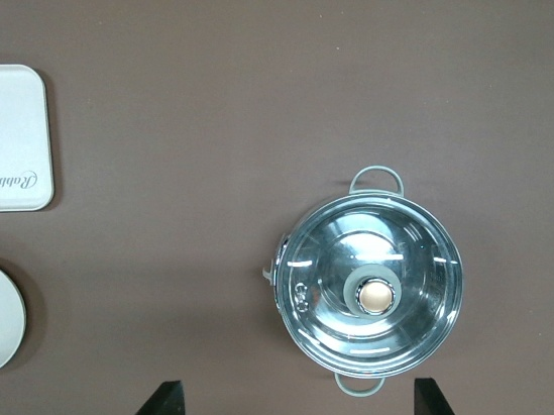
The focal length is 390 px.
### Side offset from my fingertips to the steel pot near (364,277)?
Right 0.060 meters

### How much approach distance remains between the fingertips and the steel pot near (364,277)?
0.294 meters

